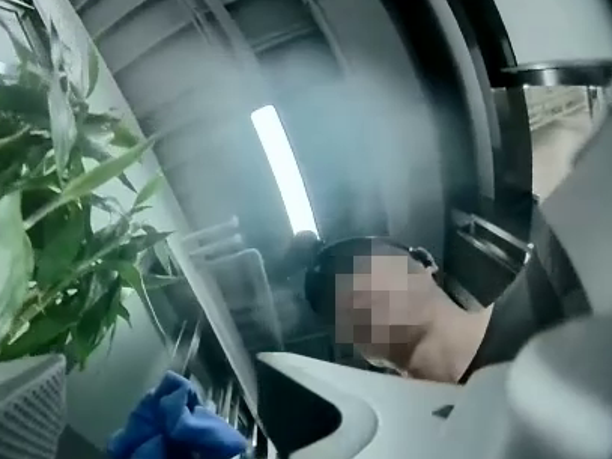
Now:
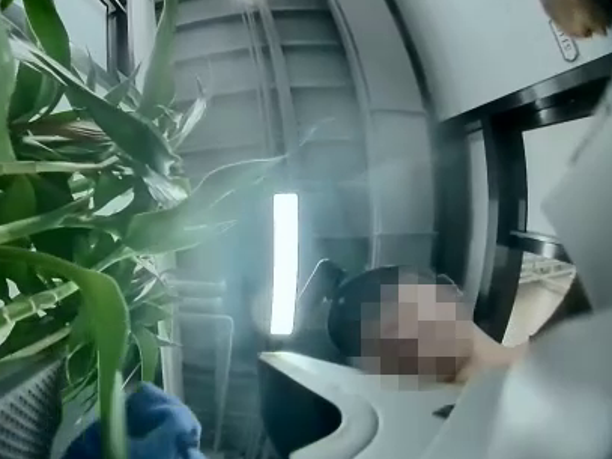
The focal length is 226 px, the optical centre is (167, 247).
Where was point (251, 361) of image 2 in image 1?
[294, 284]
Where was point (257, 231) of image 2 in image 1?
[250, 156]
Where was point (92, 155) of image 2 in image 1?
[9, 132]
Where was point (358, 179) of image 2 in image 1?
[329, 67]
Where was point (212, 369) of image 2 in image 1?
[257, 306]
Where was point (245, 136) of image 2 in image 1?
[201, 69]
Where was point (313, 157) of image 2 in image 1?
[275, 63]
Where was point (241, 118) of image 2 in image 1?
[189, 54]
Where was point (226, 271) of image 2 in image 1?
[235, 207]
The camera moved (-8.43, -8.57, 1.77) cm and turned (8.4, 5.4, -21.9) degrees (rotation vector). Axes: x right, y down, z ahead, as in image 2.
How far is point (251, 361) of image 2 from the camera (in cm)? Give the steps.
Match in image 1: (294, 284)
Lens distortion: too large to triangulate
Depth by eye ~ 231.0 cm
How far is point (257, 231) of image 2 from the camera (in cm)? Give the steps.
Match in image 1: (250, 156)
Lens distortion: too large to triangulate
Depth by eye ~ 208.8 cm
